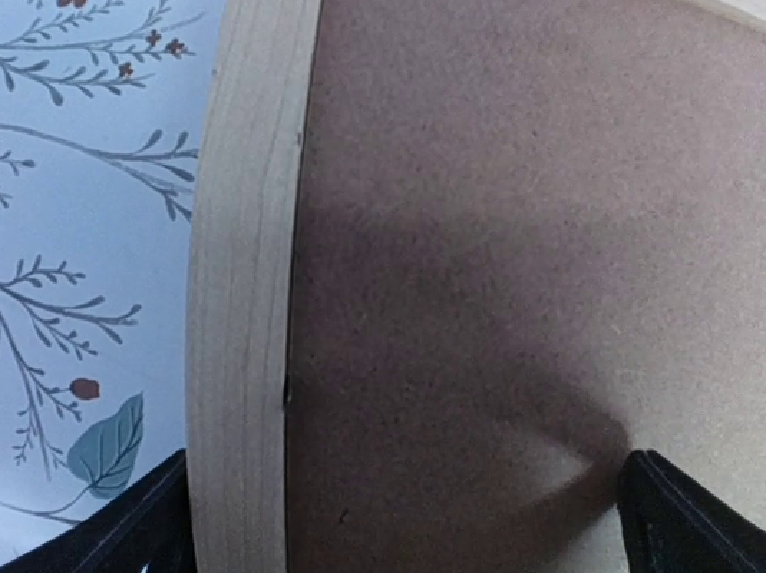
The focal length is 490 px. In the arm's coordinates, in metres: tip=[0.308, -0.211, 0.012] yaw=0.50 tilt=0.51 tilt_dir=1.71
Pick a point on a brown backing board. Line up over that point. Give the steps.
Brown backing board: at (587, 231)
Going straight down, the gripper lands at: (417, 485)
Gap right in the picture ≈ 0.037 m
Gap up in the picture ≈ 0.053 m
Picture right, in the arm's axes = (cos(yaw), sin(yaw)) = (cos(0.50), sin(0.50)) = (0.878, 0.479)
Picture up, in the arm's axes = (-sin(yaw), cos(yaw)) = (-0.479, 0.878)
Move = gap right * picture right + gap up * picture up = 0.037 * (0.878, 0.479) + 0.053 * (-0.479, 0.878) = (0.007, 0.064) m
New position = tip + move = (0.308, -0.211) + (0.007, 0.064) = (0.315, -0.147) m
Length of the move = sqrt(0.007^2 + 0.064^2) = 0.064 m
Lined up before the move (within 0.02 m)? 0.064 >= 0.02, so no
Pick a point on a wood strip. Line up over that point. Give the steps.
Wood strip: at (256, 116)
Going straight down, the gripper lands at: (417, 485)
Gap right in the picture ≈ -0.031 m
Gap up in the picture ≈ 0.075 m
Picture right, in the arm's axes = (cos(yaw), sin(yaw)) = (cos(0.50), sin(0.50)) = (0.878, 0.479)
Picture up, in the arm's axes = (-sin(yaw), cos(yaw)) = (-0.479, 0.878)
Move = gap right * picture right + gap up * picture up = -0.031 * (0.878, 0.479) + 0.075 * (-0.479, 0.878) = (-0.063, 0.051) m
New position = tip + move = (0.308, -0.211) + (-0.063, 0.051) = (0.245, -0.160) m
Length of the move = sqrt((-0.063)^2 + 0.051^2) = 0.081 m
Lined up before the move (within 0.02 m)? 0.081 >= 0.02, so no
